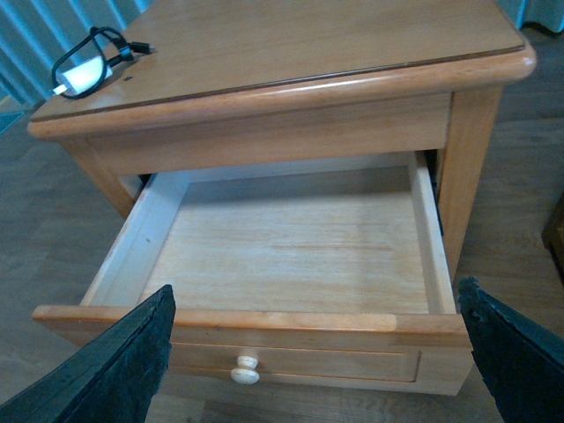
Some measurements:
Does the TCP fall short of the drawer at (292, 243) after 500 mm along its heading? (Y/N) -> N.
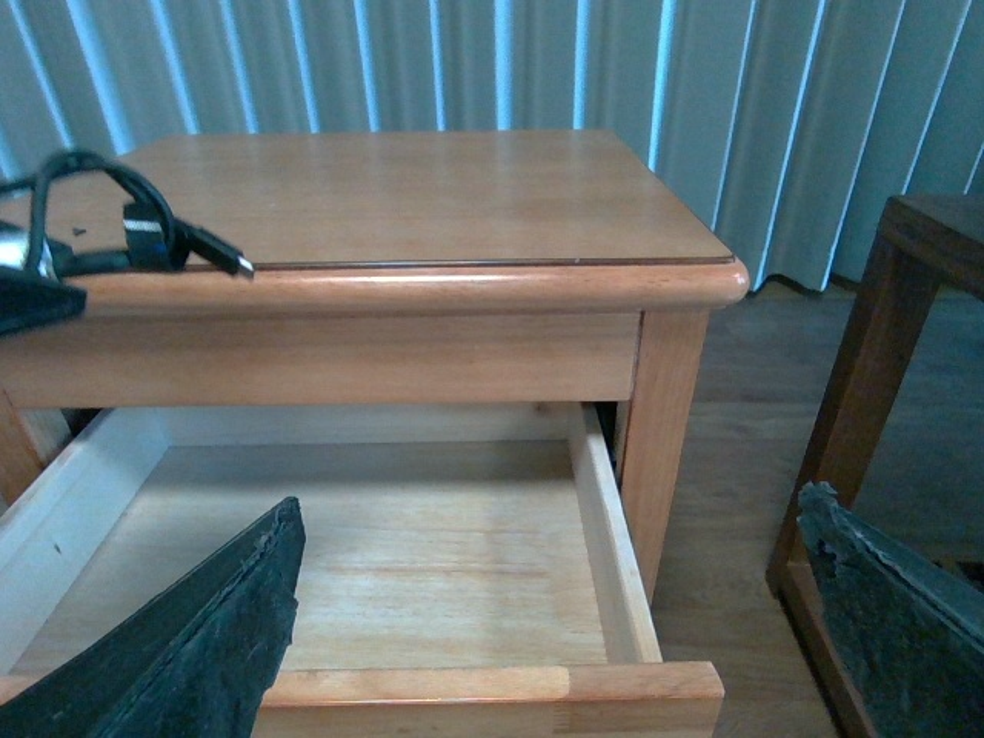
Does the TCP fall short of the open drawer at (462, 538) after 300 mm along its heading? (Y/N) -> N.
